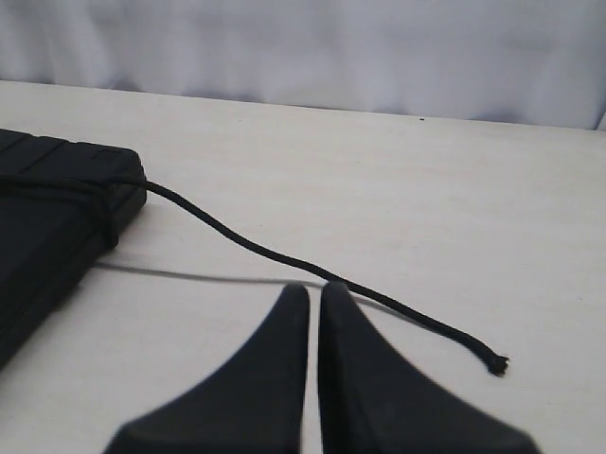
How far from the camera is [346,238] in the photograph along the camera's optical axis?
0.443 metres

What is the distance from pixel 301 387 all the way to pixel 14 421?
28.6 centimetres

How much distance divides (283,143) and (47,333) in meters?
0.357

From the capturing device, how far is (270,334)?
88 mm

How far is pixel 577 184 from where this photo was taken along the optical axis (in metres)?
0.560

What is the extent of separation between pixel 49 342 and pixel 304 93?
0.491 metres

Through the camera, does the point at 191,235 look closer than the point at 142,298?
No

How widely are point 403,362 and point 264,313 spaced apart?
0.290m

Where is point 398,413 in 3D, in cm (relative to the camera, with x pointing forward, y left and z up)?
(6.1, -1.3, -2.7)

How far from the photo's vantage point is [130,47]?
0.688 m

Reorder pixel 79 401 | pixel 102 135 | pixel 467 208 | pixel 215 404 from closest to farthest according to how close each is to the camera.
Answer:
pixel 215 404, pixel 79 401, pixel 467 208, pixel 102 135

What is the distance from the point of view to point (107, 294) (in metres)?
0.367

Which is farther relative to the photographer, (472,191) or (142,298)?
(472,191)

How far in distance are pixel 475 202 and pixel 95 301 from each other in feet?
1.272

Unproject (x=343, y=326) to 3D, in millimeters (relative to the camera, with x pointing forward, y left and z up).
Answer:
(92, -8, -23)

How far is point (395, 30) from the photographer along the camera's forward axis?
64.6 cm

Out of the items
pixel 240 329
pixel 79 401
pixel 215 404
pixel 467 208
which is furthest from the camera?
pixel 467 208

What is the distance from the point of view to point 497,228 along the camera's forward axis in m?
0.474

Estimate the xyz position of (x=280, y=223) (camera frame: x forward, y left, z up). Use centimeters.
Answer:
(45.6, 2.1, -1.5)

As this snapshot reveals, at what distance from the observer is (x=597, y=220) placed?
1.633ft

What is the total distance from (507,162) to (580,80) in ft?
0.631

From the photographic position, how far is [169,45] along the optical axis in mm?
680

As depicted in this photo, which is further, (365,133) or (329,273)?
(365,133)
